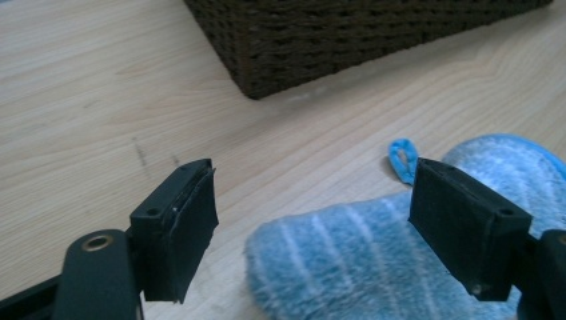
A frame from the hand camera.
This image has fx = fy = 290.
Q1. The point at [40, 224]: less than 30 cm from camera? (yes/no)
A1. yes

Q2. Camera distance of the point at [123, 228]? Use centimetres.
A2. The camera is 18.1 cm from the point at [123, 228].

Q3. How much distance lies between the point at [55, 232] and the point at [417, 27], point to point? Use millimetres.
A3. It's about 327 mm.

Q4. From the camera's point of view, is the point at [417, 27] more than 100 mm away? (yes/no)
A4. yes

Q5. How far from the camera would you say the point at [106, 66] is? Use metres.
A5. I'd estimate 0.263 m.

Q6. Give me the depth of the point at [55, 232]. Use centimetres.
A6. That's 17.8 cm.

